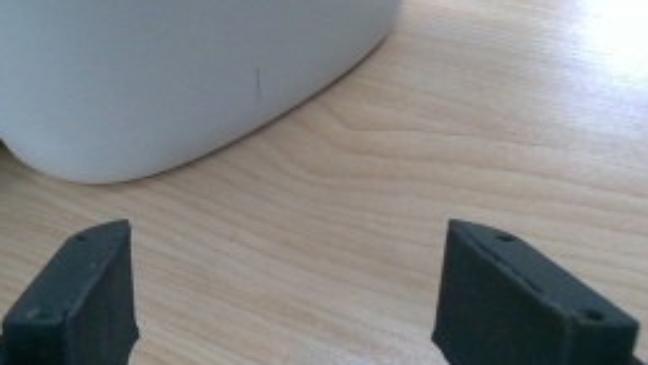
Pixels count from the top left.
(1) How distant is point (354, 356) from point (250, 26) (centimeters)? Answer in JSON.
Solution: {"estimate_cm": 9.8}
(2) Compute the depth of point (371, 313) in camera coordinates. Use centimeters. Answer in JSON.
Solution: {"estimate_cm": 14.6}
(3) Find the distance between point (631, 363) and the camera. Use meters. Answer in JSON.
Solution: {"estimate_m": 0.072}
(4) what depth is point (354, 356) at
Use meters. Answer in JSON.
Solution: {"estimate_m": 0.137}
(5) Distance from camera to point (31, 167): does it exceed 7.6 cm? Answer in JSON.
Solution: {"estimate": true}
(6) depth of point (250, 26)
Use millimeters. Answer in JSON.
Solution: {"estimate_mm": 163}
